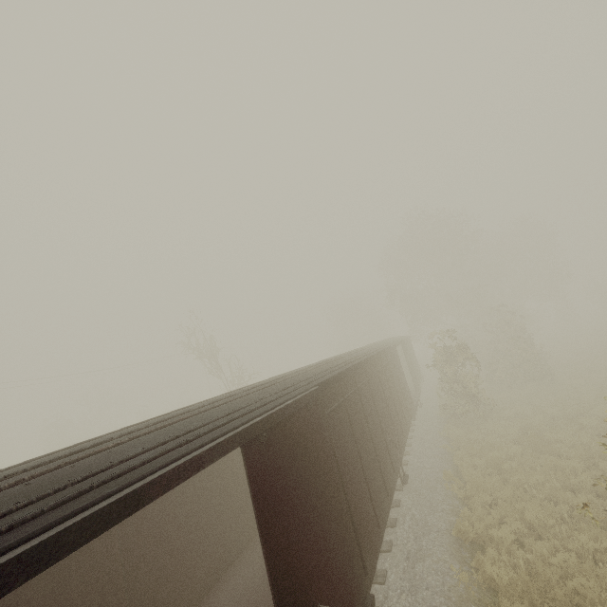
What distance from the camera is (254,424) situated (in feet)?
11.9

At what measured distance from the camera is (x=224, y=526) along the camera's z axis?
708 centimetres

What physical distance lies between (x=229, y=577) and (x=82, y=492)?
632 centimetres

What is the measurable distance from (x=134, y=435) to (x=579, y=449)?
1410 cm

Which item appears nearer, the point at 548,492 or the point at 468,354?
the point at 548,492

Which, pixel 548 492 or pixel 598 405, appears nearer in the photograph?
pixel 548 492

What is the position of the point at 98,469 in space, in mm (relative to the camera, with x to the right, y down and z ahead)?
(-1740, 1403, 2572)

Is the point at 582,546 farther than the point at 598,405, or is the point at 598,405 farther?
the point at 598,405

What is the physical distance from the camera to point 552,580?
627 cm

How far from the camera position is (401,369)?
650 inches

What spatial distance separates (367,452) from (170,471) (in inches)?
240

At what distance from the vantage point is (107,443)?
3.38 meters

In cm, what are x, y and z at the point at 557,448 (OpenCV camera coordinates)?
(948, 540, 1134)

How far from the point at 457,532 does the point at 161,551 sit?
7369 mm

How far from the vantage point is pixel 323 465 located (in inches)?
204

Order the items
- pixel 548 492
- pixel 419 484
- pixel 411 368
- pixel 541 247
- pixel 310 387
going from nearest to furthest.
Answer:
pixel 310 387, pixel 548 492, pixel 419 484, pixel 411 368, pixel 541 247

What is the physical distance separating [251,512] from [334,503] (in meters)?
4.07

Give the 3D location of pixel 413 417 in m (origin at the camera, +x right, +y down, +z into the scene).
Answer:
(5.30, 5.48, 14.56)

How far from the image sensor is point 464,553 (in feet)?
25.1

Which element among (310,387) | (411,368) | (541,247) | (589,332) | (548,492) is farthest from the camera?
(541,247)

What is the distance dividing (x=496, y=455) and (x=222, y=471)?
10.1 metres

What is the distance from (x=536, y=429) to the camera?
13516 mm
